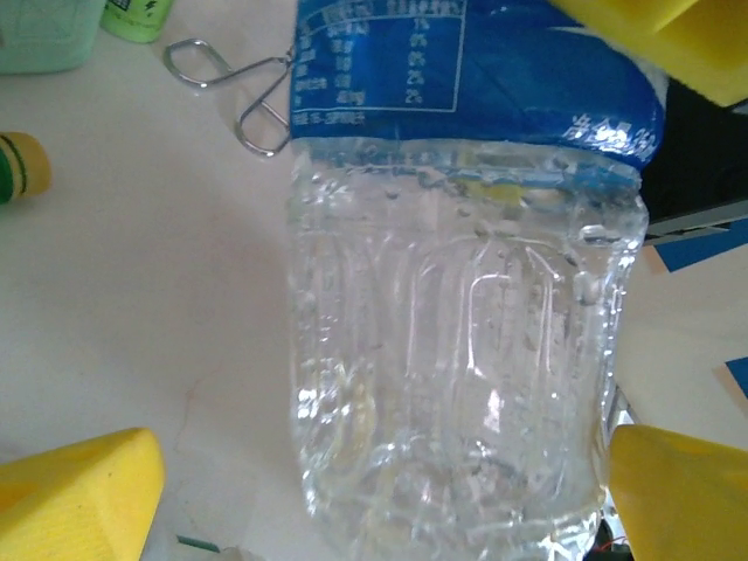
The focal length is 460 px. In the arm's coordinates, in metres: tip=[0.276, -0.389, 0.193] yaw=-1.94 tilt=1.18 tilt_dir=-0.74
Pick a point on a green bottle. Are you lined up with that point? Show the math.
Green bottle: pixel (133, 20)
Going straight down, the gripper lands at: (127, 524)
Error right in the image ≈ -0.085 m
Error up in the image ≈ 0.284 m
Image right, in the arm's axes = (cos(yaw), sin(yaw)) = (cos(-1.94), sin(-1.94)) = (-0.361, -0.933)
Image up, in the arm's axes = (-sin(yaw), cos(yaw)) = (0.933, -0.361)
Move = error right · image right + error up · image up = -0.085 · (-0.361, -0.933) + 0.284 · (0.933, -0.361) = (0.296, -0.023) m
Goal = tip + move = (0.276, -0.389) + (0.296, -0.023) = (0.572, -0.412) m
Distance to move = √(0.296² + (-0.023)²) = 0.297 m
Lined up (within 0.02 m)? 0.297 ≥ 0.02, so no
